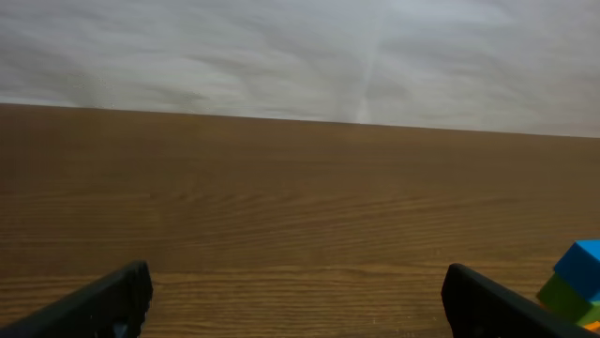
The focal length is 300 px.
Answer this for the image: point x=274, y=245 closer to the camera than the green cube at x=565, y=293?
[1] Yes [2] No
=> 2
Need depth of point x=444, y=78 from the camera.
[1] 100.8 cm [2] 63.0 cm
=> 2
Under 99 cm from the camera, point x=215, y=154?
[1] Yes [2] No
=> 1
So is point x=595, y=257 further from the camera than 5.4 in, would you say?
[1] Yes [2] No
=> 1
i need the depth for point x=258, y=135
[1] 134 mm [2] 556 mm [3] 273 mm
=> 2
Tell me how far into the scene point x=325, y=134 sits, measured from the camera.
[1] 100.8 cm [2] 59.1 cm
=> 2
